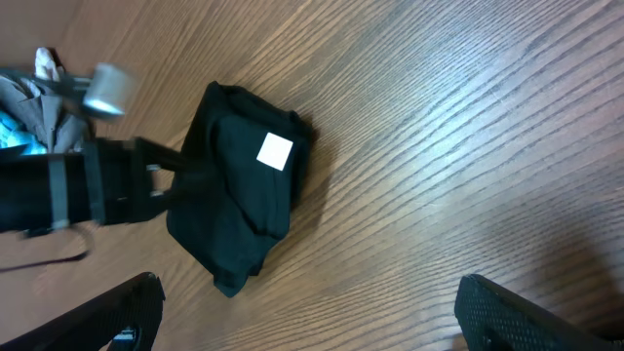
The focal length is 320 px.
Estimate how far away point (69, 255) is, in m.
0.691
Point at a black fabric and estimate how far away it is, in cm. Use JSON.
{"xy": [228, 223], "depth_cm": 37.6}
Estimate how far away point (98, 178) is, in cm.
23.7
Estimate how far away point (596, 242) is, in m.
0.217
